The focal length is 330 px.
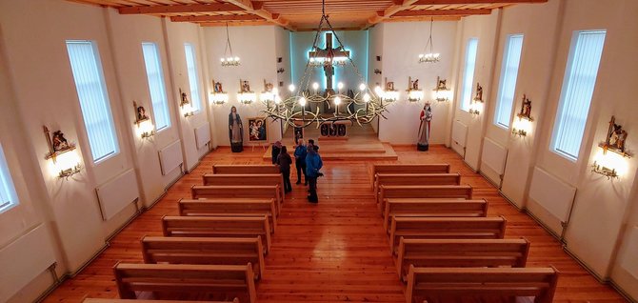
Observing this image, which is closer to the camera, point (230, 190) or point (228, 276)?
point (228, 276)

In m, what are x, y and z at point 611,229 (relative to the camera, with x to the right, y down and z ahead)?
(4.57, 1.21, 5.22)

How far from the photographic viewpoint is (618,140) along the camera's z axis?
201 inches

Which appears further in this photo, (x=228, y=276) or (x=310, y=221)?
(x=310, y=221)

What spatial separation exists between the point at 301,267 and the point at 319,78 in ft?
44.7

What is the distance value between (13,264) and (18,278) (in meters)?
0.23

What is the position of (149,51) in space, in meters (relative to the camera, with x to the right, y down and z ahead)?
(-4.36, -2.56, 8.62)

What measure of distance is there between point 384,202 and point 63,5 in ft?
22.9

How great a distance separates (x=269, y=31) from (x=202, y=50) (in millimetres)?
2456

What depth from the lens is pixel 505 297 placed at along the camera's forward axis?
494 cm

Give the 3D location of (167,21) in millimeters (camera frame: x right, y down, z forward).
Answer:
(-4152, -3553, 9148)

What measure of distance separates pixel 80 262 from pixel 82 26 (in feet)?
14.0

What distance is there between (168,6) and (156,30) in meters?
1.78

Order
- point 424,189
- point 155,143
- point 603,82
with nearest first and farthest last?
1. point 603,82
2. point 424,189
3. point 155,143

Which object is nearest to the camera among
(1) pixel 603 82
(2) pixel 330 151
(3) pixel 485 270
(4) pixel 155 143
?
(3) pixel 485 270

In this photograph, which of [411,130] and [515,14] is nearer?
[515,14]

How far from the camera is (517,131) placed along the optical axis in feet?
25.6

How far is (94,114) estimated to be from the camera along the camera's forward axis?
21.6 ft

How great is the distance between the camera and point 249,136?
42.2 ft

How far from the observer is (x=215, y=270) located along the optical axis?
14.5 feet

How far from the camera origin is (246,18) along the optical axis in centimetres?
963

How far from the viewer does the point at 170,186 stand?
9.41 metres

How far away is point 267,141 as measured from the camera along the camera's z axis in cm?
1280
